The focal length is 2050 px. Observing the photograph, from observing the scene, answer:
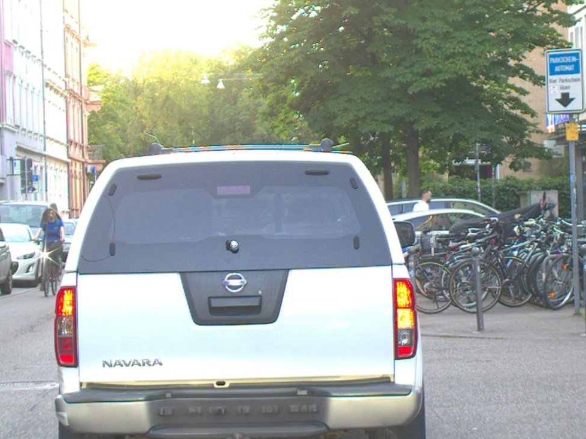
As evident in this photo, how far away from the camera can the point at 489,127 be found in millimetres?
43208

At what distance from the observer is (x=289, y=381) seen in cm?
945

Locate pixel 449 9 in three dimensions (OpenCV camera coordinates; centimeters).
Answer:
(333, -444, 4370)

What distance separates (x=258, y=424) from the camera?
31.1 ft

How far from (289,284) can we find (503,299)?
61.0 feet

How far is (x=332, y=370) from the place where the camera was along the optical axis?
9.45 metres

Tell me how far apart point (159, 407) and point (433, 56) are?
3437cm

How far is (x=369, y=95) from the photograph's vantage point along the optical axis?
4377 cm

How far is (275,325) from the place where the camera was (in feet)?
30.8

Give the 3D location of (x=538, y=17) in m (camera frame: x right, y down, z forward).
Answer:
(5.20, -4.27, 43.51)

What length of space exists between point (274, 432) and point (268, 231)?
182 centimetres

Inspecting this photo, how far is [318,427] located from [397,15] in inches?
1326

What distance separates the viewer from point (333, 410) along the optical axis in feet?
31.0

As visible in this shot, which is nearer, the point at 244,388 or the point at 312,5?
the point at 244,388

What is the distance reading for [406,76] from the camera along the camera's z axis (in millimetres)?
44165

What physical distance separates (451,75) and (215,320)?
1442 inches

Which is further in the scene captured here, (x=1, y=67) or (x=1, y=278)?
(x=1, y=67)

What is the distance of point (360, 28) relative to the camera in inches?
1718

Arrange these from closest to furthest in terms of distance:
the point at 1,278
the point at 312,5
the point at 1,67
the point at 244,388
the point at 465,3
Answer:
the point at 244,388 < the point at 1,278 < the point at 465,3 < the point at 312,5 < the point at 1,67

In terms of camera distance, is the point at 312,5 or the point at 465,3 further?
the point at 312,5

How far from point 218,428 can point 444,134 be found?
1514 inches

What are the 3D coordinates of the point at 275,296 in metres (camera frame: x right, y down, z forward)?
(-0.08, 0.35, 9.43)

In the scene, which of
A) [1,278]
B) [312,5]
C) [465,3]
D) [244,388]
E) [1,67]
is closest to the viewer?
[244,388]
